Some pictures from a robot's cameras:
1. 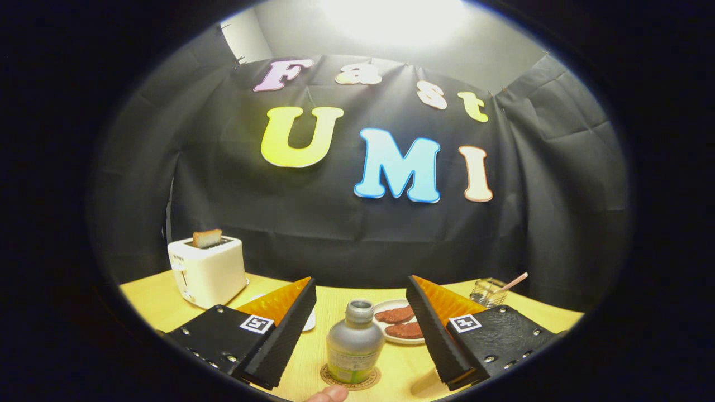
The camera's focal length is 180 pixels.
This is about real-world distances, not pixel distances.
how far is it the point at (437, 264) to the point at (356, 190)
440mm
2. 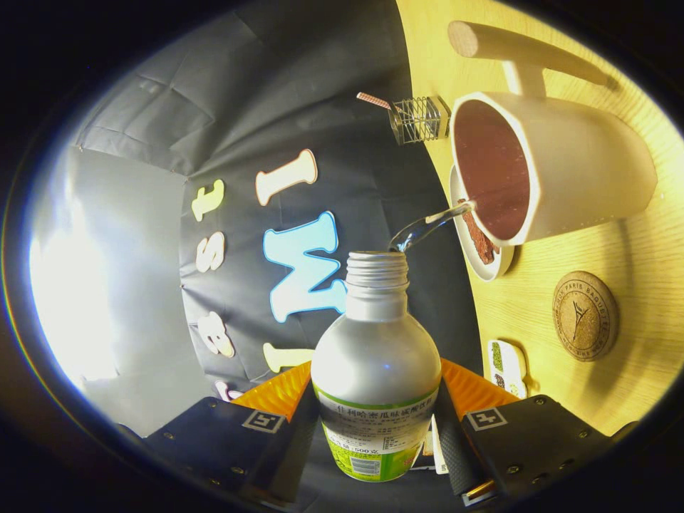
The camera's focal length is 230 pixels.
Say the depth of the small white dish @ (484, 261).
271mm
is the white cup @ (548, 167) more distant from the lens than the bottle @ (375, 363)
No
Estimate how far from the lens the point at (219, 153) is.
972mm
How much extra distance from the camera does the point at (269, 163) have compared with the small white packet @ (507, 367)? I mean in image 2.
642mm
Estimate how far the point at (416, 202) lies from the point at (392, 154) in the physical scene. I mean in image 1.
215mm
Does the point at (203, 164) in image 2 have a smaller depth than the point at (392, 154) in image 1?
No
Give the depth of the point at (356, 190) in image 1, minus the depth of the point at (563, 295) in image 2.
478mm
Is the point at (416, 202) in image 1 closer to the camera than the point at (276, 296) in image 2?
Yes
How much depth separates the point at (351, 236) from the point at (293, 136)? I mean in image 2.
160mm
